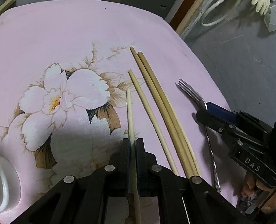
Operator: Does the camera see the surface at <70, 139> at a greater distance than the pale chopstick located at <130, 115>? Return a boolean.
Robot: false
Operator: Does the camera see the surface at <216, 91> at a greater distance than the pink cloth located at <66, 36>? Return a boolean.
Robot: true
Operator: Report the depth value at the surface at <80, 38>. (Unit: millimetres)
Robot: approx. 154 mm
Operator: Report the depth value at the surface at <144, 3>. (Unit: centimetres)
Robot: approx. 76.0 cm
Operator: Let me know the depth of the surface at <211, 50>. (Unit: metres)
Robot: approx. 0.688 m
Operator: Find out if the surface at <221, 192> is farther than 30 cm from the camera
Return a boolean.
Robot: false
